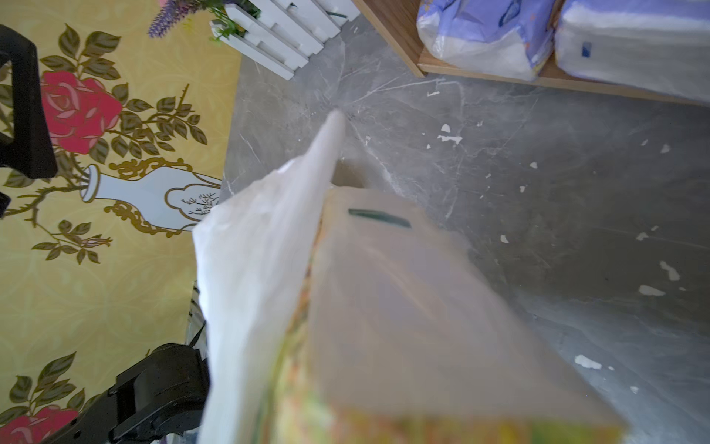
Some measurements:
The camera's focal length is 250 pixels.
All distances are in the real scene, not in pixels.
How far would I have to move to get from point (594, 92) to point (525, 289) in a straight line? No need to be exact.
roughly 5in

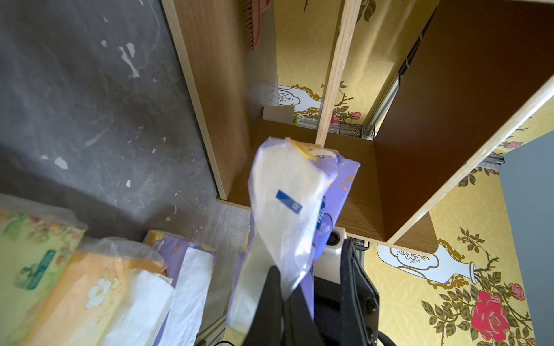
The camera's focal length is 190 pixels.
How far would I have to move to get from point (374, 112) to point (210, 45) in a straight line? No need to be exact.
roughly 28in

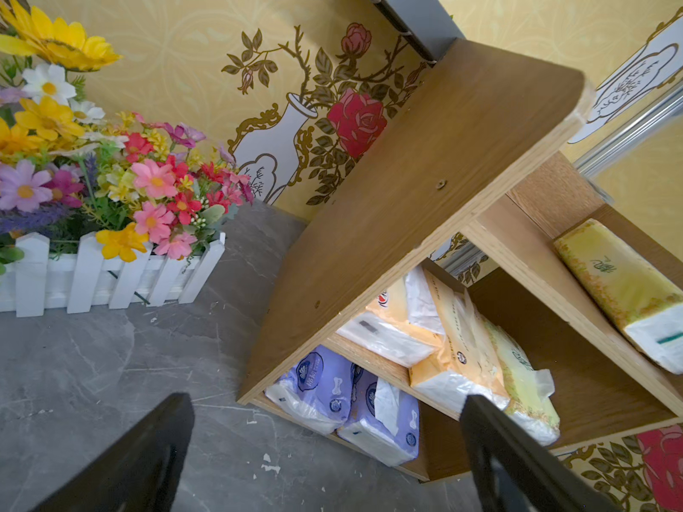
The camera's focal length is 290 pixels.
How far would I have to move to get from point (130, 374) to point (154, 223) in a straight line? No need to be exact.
roughly 7in

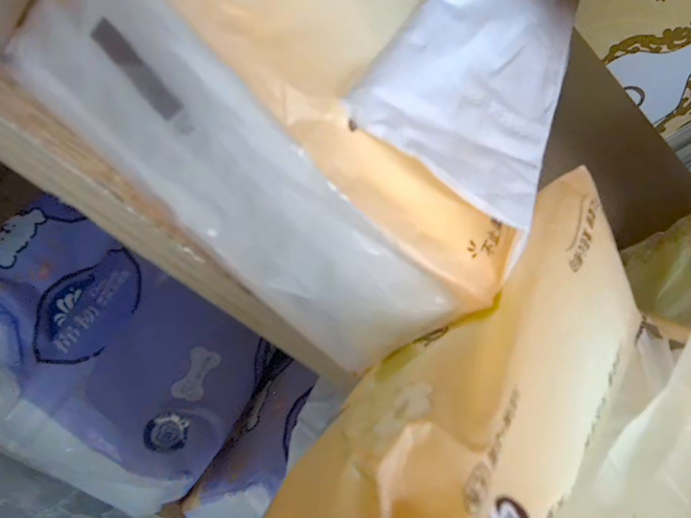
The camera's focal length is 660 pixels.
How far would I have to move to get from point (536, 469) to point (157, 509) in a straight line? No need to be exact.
roughly 7in

